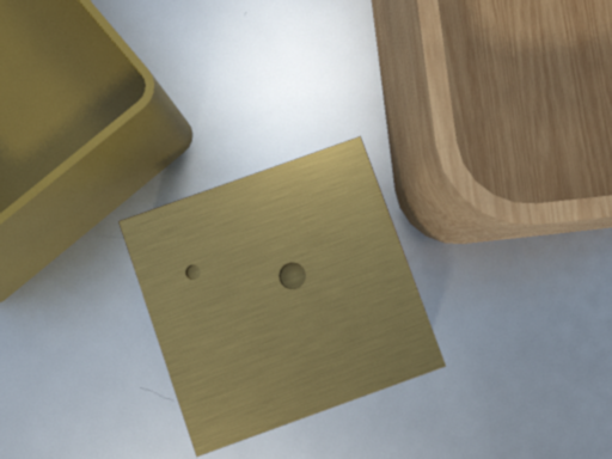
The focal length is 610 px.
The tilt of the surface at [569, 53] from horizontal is 0°.
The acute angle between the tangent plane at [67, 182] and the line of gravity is 0°.
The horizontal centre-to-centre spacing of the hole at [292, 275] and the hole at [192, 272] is 2 in.
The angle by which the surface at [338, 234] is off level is 0°.
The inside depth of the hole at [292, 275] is 1 in.
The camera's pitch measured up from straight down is 5°.
